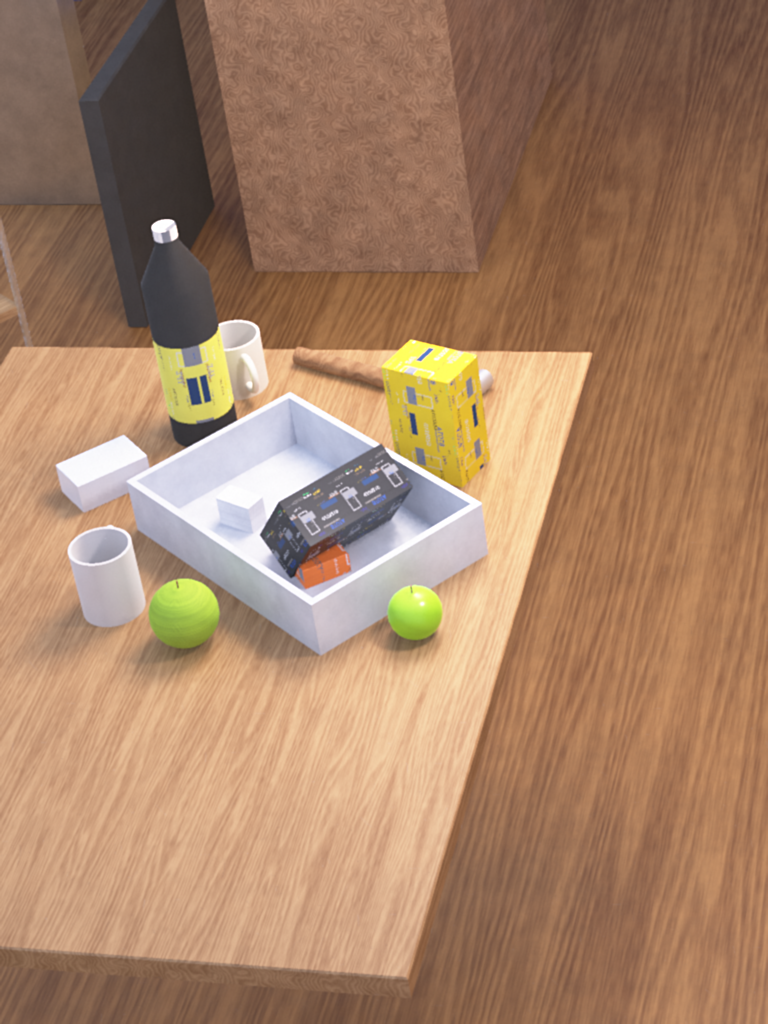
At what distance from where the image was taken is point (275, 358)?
3.48m

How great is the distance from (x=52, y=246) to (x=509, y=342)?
115.1 centimetres

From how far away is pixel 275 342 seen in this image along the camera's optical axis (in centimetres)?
504.2

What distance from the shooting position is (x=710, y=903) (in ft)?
11.86

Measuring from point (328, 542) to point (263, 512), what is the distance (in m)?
0.16

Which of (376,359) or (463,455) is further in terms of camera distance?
(376,359)

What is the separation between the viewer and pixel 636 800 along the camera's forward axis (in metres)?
3.81

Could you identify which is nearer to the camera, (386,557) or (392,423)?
(386,557)

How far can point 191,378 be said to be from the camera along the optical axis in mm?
3258

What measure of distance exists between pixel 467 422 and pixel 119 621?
50.0 cm

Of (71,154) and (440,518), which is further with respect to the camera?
(71,154)

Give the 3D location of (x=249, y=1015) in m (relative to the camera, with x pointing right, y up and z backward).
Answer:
(-0.190, -0.711, -3.556)

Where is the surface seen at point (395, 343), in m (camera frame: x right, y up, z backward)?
(0.023, 0.333, -4.978)

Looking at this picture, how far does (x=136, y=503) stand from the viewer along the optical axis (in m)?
3.15

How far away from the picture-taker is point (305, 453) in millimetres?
3273

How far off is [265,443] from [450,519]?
1.217 feet

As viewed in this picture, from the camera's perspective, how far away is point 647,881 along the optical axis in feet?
12.04
